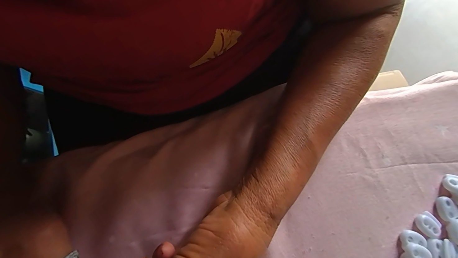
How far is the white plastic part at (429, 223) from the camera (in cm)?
20.2
